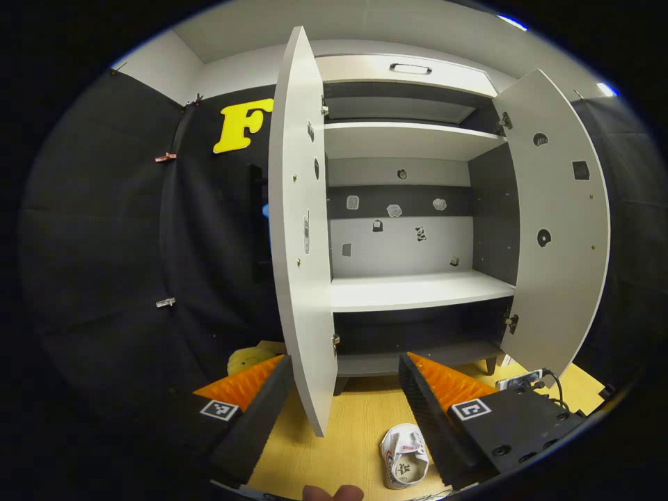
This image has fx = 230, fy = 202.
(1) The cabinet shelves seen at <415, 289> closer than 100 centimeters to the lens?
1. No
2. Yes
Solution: 2
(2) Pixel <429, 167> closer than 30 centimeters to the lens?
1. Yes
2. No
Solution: 2
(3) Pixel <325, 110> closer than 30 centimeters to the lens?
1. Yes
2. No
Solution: 2
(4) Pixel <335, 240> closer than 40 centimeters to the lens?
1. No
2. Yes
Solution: 1
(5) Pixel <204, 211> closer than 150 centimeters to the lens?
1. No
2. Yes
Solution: 2
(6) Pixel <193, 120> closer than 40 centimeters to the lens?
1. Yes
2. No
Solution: 2
